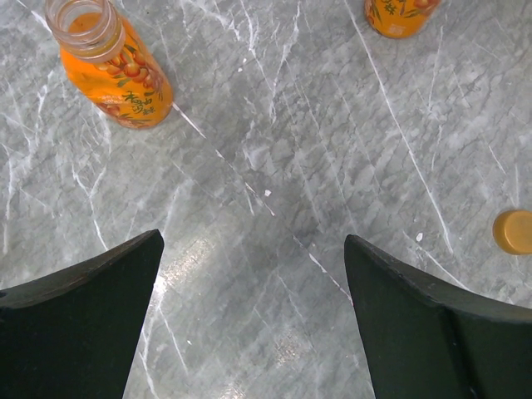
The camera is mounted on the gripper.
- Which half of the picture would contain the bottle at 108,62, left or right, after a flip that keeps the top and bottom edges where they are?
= right
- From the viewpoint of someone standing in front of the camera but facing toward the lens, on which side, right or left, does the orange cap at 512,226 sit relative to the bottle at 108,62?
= left
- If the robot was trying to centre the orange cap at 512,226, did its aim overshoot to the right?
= no
